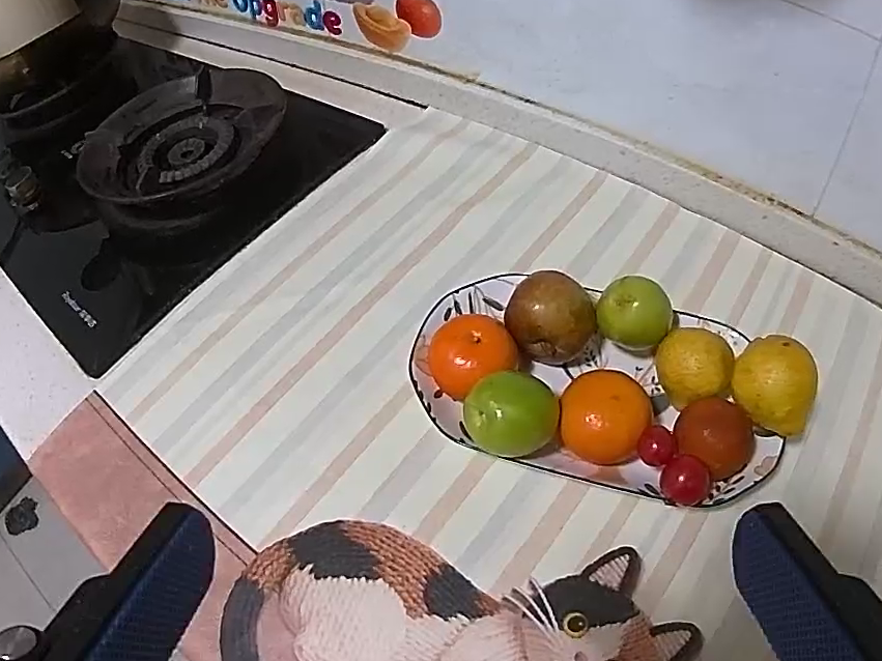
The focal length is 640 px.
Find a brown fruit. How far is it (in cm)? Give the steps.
Position in the image: (548, 312)
Edge pixels: (515, 289), (587, 346)
Apparent size = sqrt((587 - 515)^2 + (346 - 289)^2) = 92 px
True size ≈ 6.4 cm
Depth = focal length * true size / apparent size = 640 * 6.4 / 92 = 44.5 cm
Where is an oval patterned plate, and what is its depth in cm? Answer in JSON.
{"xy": [555, 452], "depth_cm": 41.9}
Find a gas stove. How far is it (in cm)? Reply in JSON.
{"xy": [116, 185], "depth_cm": 59.3}
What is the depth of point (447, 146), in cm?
64.9
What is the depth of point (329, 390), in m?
0.473
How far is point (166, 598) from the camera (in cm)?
9.0
